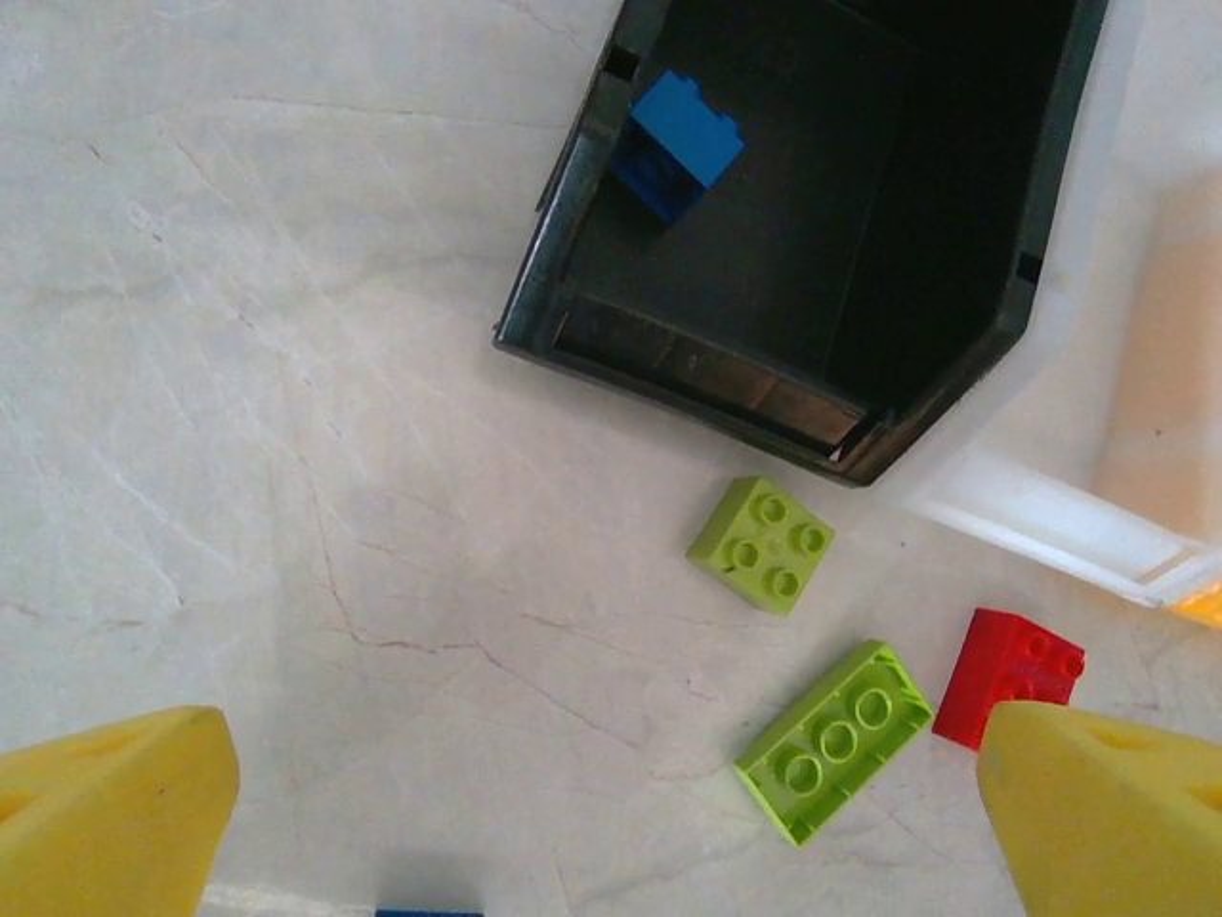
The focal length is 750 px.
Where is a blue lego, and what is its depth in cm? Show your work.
Location: (676, 148)
Edges: (630, 187), (709, 108)
Apparent span = √((709 - 630)² + (187 - 108)²) = 112 px
Actual span ≈ 3.3 cm
Distance = focal length × actual span / apparent span = 750 × 3.3 / 112 = 22.1 cm
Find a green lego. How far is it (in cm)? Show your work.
Location: (833, 740)
Edges: (764, 808), (904, 670)
Apparent span = √((904 - 764)² + (808 - 670)²) = 197 px
Actual span ≈ 6.4 cm
Distance = focal length × actual span / apparent span = 750 × 6.4 / 197 = 24.4 cm
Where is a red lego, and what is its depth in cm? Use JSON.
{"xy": [1012, 660], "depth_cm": 24.9}
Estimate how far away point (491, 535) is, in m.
0.227
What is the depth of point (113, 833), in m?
0.072
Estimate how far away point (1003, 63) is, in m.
0.224
